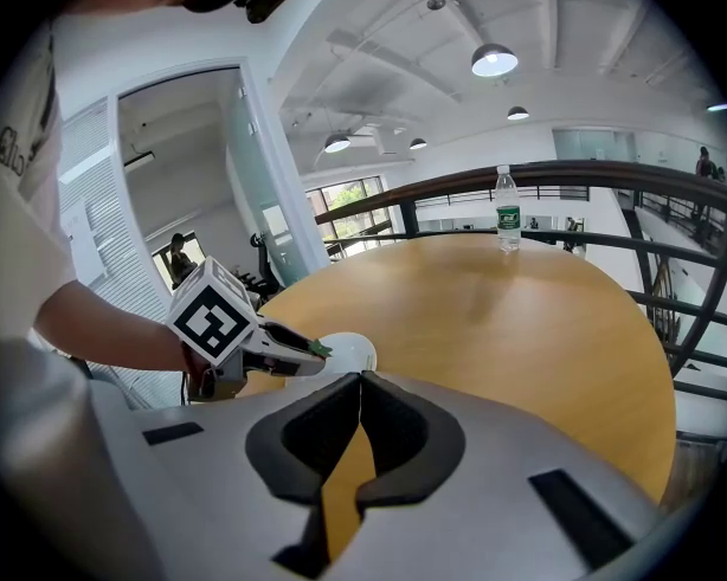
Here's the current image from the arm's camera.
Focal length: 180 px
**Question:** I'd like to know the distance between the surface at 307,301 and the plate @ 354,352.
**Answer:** 0.307 m.

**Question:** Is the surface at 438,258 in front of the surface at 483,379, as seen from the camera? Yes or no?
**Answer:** No.

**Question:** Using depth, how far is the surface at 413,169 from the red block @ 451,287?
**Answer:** Red block not visible.

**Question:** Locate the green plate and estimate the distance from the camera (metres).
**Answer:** No green plate visible.

